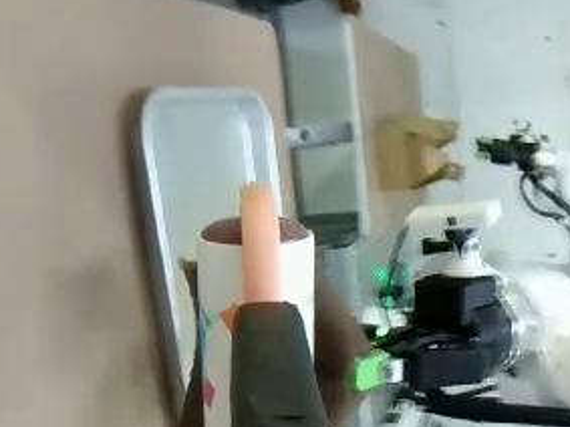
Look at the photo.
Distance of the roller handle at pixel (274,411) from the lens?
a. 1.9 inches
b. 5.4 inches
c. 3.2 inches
b
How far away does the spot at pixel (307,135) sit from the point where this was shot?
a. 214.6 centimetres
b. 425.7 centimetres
a
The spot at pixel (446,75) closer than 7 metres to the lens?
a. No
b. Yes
b
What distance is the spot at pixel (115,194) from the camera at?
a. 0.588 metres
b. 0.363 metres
a
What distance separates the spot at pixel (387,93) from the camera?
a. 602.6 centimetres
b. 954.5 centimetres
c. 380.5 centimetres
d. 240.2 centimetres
d
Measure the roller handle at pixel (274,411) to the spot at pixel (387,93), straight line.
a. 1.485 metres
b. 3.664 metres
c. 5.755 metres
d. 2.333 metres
d
